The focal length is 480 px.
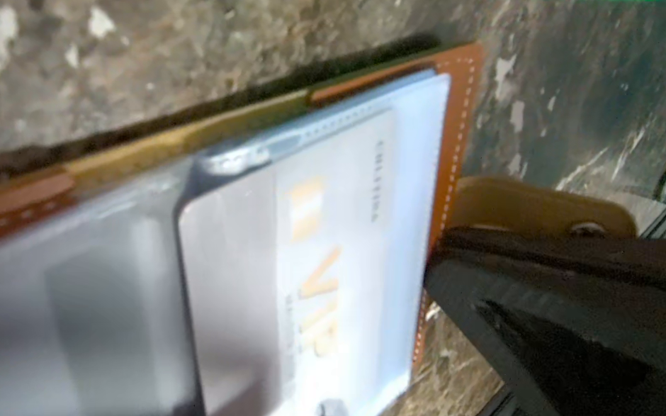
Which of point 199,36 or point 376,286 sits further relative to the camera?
point 376,286

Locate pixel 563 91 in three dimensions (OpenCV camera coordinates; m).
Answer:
(0.087, -0.043, 0.198)

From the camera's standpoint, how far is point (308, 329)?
105 mm

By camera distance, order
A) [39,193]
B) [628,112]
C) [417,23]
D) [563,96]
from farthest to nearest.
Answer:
[628,112] > [563,96] > [417,23] > [39,193]

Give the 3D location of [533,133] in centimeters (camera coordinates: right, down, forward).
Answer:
(7.2, -2.7, 19.0)

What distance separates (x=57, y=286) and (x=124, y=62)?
1.19 inches

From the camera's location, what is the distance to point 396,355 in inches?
5.69

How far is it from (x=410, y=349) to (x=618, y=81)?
0.581 feet

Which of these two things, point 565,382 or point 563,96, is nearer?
point 565,382

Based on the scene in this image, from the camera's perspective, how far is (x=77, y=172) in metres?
0.06

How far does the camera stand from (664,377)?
0.441 feet

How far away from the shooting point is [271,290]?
9.0 cm

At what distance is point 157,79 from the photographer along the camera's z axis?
6.8 cm

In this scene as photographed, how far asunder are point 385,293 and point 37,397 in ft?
0.28

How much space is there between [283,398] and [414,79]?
0.07 metres

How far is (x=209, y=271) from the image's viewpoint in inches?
3.01

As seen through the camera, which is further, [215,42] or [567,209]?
[567,209]

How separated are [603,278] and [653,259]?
14 millimetres

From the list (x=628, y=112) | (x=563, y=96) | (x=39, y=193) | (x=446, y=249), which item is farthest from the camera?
(x=628, y=112)

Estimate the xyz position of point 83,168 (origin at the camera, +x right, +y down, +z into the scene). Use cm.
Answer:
(-3.5, -0.5, 6.2)

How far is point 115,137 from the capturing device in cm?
6.6

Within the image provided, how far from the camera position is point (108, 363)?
2.74 inches

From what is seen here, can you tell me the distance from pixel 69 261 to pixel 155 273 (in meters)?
0.01
